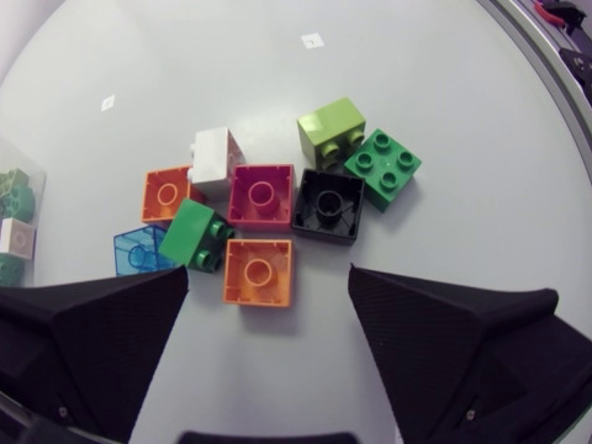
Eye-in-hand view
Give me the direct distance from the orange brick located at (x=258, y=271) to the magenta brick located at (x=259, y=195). 1.6 in
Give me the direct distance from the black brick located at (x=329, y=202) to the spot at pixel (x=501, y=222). 4.5 in
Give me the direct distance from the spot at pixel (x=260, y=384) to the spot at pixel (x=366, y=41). 9.9 in
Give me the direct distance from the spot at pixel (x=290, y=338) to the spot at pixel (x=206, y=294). 2.1 in
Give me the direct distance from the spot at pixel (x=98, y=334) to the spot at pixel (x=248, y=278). 3.2 in
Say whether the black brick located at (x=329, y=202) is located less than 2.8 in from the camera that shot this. no
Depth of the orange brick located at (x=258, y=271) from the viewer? 5.3 in
